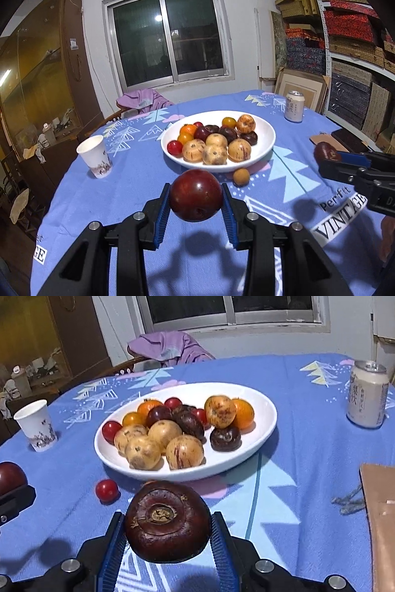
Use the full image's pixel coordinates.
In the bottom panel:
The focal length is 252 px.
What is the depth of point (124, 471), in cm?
26.9
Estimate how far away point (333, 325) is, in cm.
104.4
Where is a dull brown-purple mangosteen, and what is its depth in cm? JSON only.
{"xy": [167, 521], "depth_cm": 11.0}
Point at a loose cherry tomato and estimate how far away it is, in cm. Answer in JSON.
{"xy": [107, 490], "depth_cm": 27.8}
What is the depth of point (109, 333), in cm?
146.2
